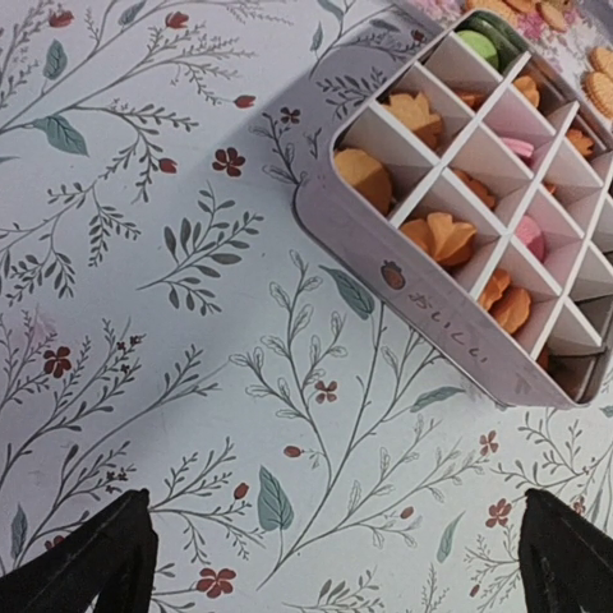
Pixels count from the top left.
In the left-right direction, the green cookie located at (x=476, y=41) is displaced from the claw by four inches to the right.
In the left-right direction, the round tan biscuit located at (x=602, y=90) is displaced from the claw by ten inches to the right.
Projected onto the approach axis, the distance from the fingertips to the round tan biscuit located at (x=602, y=90) comes to twelve inches.
